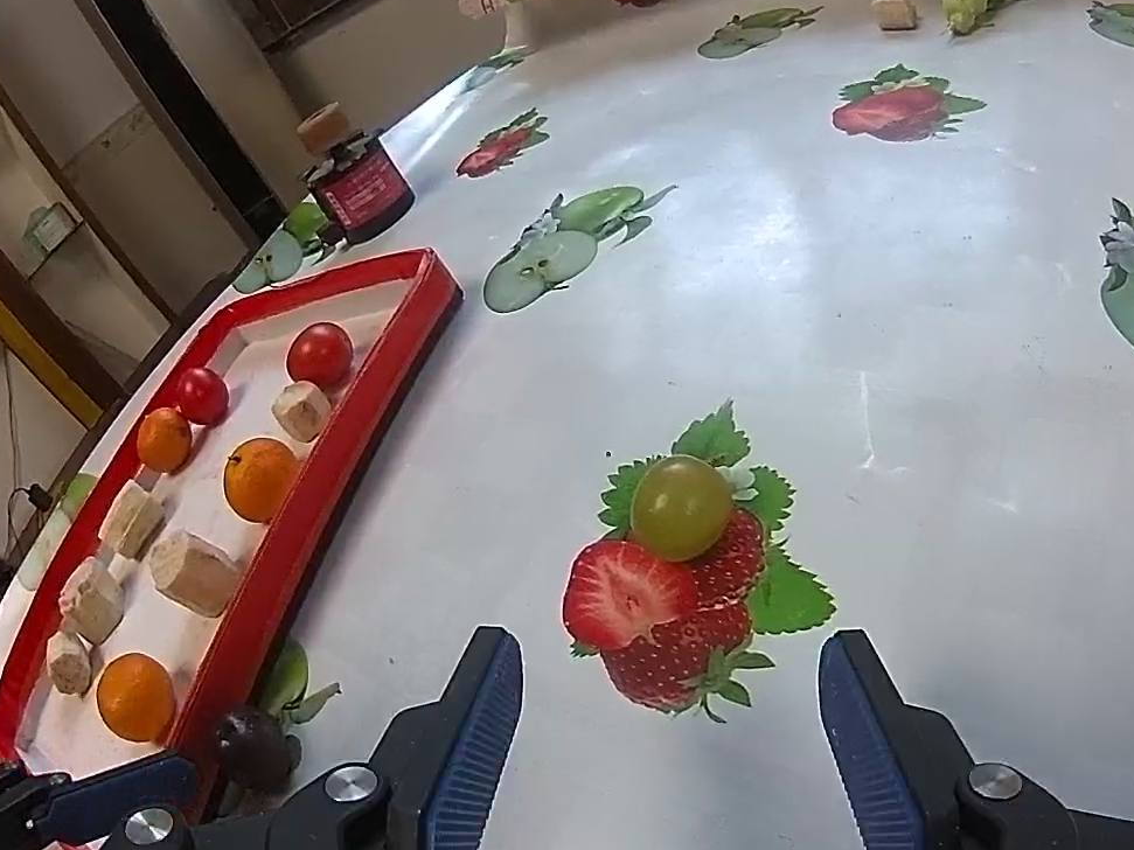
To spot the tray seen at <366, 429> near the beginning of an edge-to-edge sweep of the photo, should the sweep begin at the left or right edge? left
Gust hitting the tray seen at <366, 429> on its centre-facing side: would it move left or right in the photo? left
